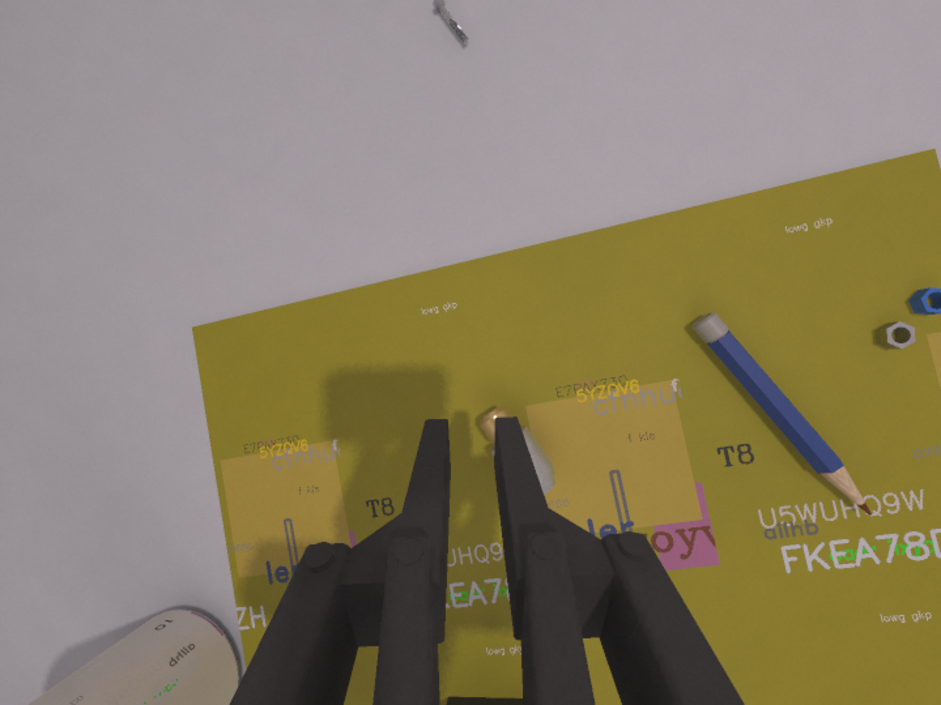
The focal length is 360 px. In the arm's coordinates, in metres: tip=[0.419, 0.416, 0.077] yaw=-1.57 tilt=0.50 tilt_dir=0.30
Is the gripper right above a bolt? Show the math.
Bolt: pixel (442, 9)
Spot straight below the gripper: (490, 415)
Gap right in the image ≈ -0.019 m
Gap up in the image ≈ 0.200 m
Image right, in the arm's axes = (cos(yaw), sin(yaw)) = (cos(-1.57), sin(-1.57)) = (0.001, -1.000)
Image up, in the arm's axes = (-sin(yaw), cos(yaw)) = (1.000, 0.001)
Move = gap right * image right + gap up * image up = -0.019 * (0.001, -1.000) + 0.200 * (1.000, 0.001) = (0.200, 0.019) m
Target = tip + move = (0.419, 0.416) + (0.200, 0.019) = (0.619, 0.435) m
Distance to move = sqrt(0.200^2 + 0.019^2) = 0.201 m
Lined up (within 0.02 m)? 0.201 >= 0.02, so no
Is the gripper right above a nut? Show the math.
Nut: pixel (902, 333)
Spot straight below the gripper: (490, 415)
Gap right in the image ≈ 0.169 m
Gap up in the image ≈ 0.031 m
Image right, in the arm's axes = (cos(yaw), sin(yaw)) = (cos(-1.57), sin(-1.57)) = (0.001, -1.000)
Image up, in the arm's axes = (-sin(yaw), cos(yaw)) = (1.000, 0.001)
Move = gap right * image right + gap up * image up = 0.169 * (0.001, -1.000) + 0.031 * (1.000, 0.001) = (0.031, -0.169) m
Target = tip + move = (0.419, 0.416) + (0.031, -0.169) = (0.450, 0.247) m
Distance to move = sqrt(0.031^2 + (-0.169)^2) = 0.172 m
Lined up (within 0.02 m)? 0.172 >= 0.02, so no
